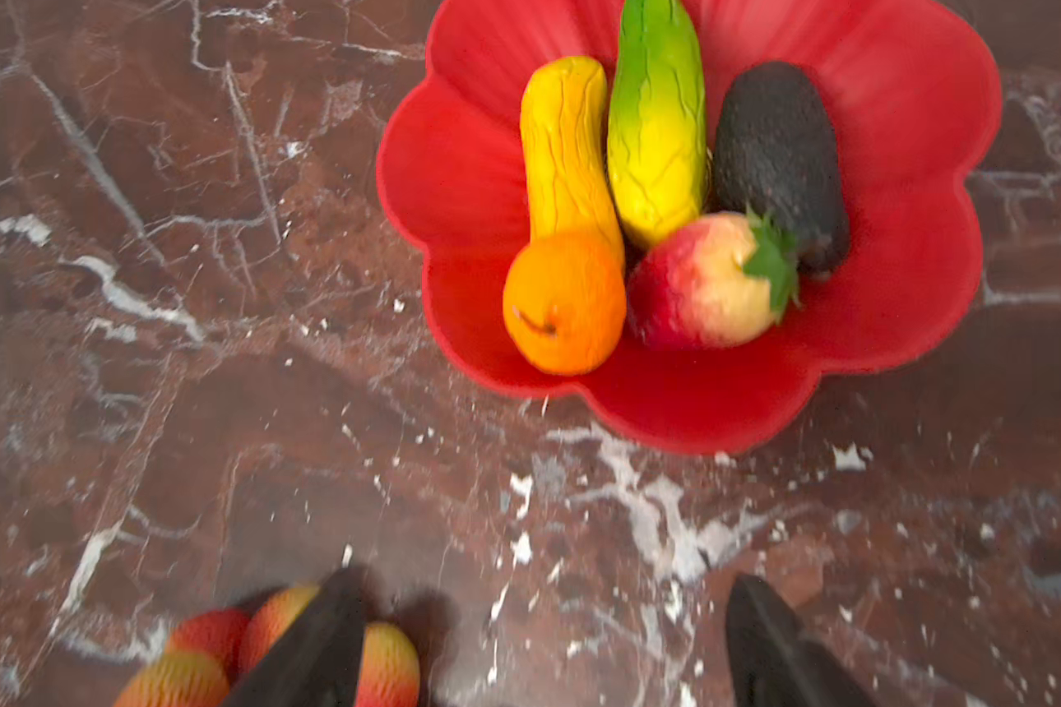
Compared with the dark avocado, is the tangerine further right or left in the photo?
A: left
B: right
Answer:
A
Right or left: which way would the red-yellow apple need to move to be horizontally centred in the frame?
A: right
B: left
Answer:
B
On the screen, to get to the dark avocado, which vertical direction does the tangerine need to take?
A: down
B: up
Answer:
B
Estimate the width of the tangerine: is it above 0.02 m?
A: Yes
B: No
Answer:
A
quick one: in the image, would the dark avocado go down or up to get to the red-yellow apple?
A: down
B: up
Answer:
A
